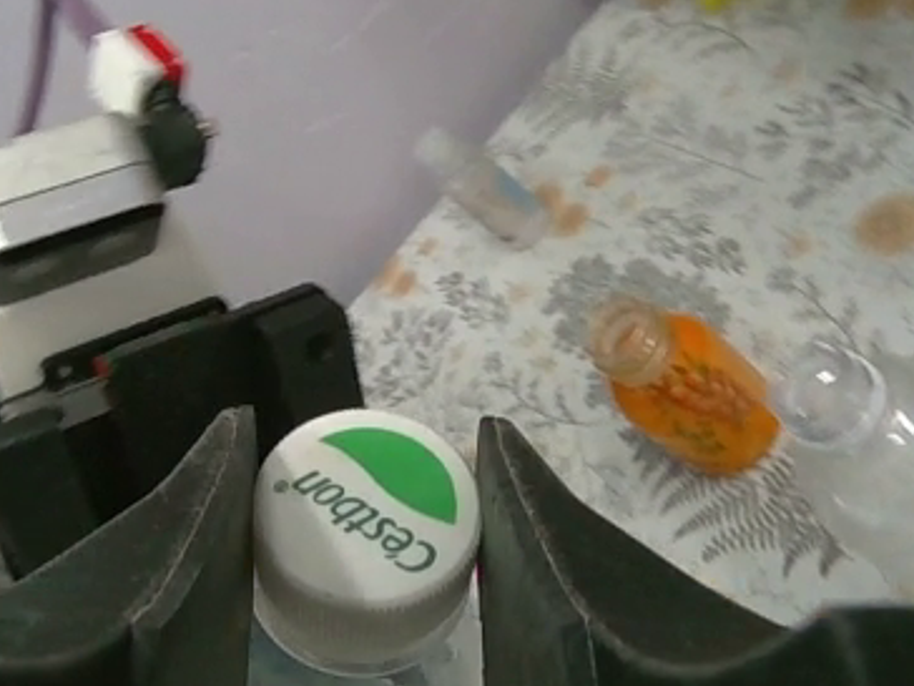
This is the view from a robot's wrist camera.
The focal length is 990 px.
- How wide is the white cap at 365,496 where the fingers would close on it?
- Probably around 2.1 cm.
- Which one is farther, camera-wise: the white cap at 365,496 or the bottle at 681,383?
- It's the bottle.
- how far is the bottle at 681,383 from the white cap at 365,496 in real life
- I get 38.9 cm.
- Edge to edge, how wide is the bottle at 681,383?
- Close to 5.8 cm.
